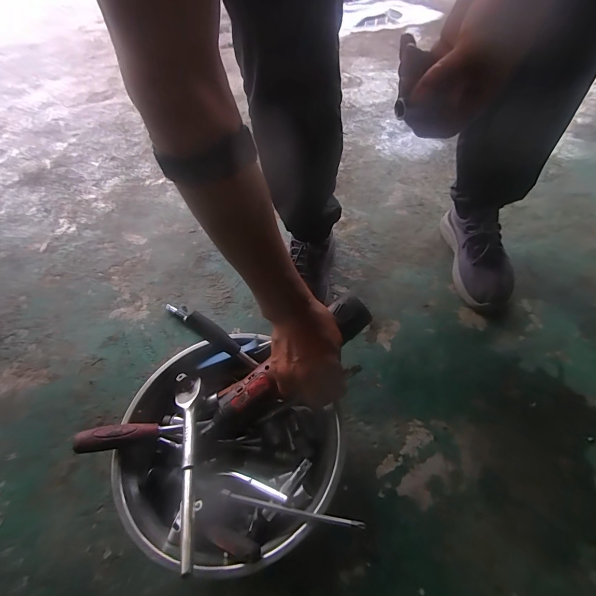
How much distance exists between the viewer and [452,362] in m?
0.523

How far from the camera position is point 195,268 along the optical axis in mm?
694

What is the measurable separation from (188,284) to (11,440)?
355 mm

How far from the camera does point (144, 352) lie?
1.837 ft

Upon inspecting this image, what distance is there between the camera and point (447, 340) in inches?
21.82

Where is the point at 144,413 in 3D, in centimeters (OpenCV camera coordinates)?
(-19.9, 15.1, 43.3)

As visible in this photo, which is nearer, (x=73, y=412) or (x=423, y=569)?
(x=423, y=569)

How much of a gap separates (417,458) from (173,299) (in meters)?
0.492

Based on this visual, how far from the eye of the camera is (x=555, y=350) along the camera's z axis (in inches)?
21.16

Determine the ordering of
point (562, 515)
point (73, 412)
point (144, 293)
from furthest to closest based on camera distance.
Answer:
point (144, 293) → point (73, 412) → point (562, 515)

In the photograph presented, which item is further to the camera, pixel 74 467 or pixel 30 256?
pixel 30 256

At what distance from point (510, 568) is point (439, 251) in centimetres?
52.7

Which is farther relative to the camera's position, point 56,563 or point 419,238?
point 419,238

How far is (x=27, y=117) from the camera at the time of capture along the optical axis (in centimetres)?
118.7

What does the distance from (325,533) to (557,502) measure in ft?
0.942

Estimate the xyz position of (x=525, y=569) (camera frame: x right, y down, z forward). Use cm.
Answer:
(25.3, 30.1, 36.9)

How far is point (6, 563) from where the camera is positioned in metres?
0.388

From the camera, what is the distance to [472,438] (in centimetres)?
45.9

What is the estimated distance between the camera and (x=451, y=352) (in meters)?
0.535

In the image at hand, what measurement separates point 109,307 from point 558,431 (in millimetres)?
759

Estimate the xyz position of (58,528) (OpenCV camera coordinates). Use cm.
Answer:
(-29.4, 28.4, 40.9)

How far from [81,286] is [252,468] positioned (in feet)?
1.699

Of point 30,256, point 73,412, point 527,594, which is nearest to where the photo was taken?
point 527,594
